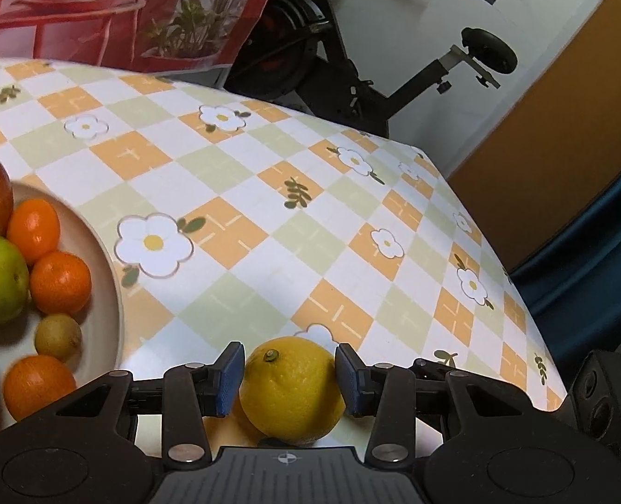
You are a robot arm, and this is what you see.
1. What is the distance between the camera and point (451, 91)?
The camera is 122.2 centimetres from point (451, 91).
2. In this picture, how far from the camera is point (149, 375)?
Around 16.7 centimetres.
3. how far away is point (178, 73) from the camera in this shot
Roughly 98.6 centimetres from the viewpoint.
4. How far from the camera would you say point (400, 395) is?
Looks like 8.3 centimetres.
